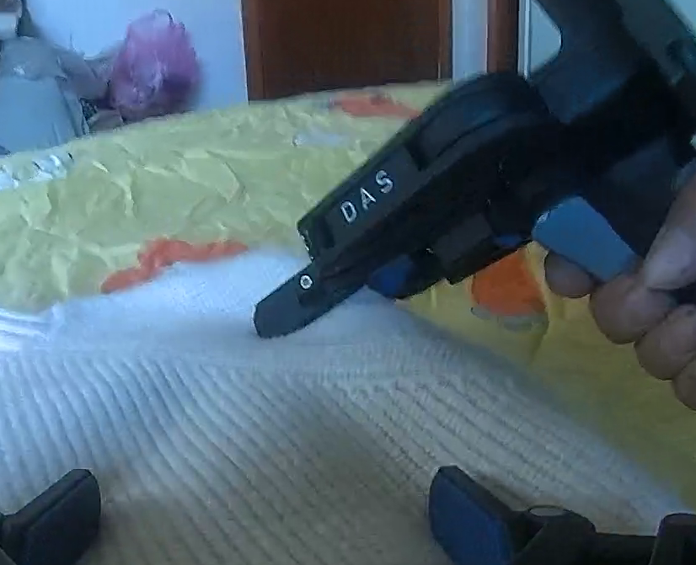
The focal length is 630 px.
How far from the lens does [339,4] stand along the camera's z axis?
2292 mm

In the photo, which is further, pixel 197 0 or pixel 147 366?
pixel 197 0

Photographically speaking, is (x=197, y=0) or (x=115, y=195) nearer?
(x=115, y=195)

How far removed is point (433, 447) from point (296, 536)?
44mm

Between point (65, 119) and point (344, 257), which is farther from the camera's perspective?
point (65, 119)

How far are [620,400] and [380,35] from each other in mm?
2390

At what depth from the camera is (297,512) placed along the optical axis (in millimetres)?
135

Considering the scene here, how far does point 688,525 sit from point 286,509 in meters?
0.087

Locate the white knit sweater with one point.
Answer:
[240,443]

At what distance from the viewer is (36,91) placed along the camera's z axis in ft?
5.078

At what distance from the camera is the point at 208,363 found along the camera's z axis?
0.631 ft

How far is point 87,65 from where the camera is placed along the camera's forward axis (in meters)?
1.841

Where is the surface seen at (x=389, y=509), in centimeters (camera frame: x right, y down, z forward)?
(1.0, 5.1, 13.6)

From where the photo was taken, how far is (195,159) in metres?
0.545

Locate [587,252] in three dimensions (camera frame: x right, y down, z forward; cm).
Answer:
(7.6, -1.0, 19.0)

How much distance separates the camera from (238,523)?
13.1 centimetres

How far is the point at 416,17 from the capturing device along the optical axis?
8.016 feet

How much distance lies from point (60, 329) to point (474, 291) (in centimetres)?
21.8
